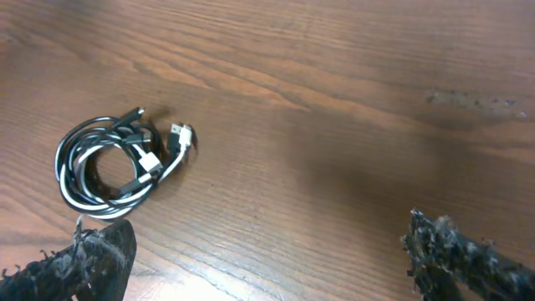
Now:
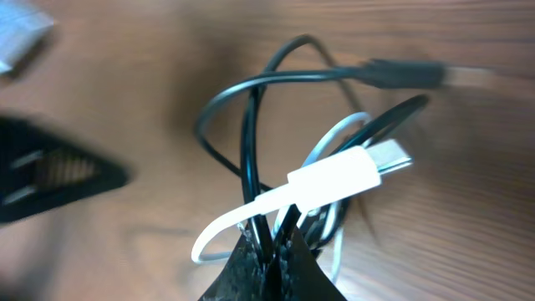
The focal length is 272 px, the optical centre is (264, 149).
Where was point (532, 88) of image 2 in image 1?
[386, 117]
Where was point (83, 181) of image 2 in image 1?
moved
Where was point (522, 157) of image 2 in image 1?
[378, 170]
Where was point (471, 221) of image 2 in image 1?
[341, 222]
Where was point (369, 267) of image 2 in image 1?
[259, 266]
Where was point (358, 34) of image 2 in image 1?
[264, 55]
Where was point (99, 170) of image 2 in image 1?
moved
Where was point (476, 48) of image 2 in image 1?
[353, 81]
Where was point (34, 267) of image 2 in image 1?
out of view
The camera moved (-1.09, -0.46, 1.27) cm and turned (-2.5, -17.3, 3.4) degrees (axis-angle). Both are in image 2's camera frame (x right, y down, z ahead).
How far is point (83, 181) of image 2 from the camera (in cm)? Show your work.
Same point in image 1: it moved, so can't triangulate
Depth by eye ≈ 18.1 cm
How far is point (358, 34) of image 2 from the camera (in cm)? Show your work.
Same point in image 1: (264, 55)
Lens distortion: small
With the camera's turn undone = (264, 55) rotated by (2.5, 17.3, -3.4) degrees = (343, 35)
Shift in x = 343 − 358 = -15 px
Pixels from centre = 343 − 264 = 79 px
Depth = (focal length × move right − pixels from centre × move ahead) / shift = (272 × (-1.09) − 79 × 1.27) / (-15) = (-296.48 − 100.33) / (-15) = -396.81 / (-15) = 26.5 cm
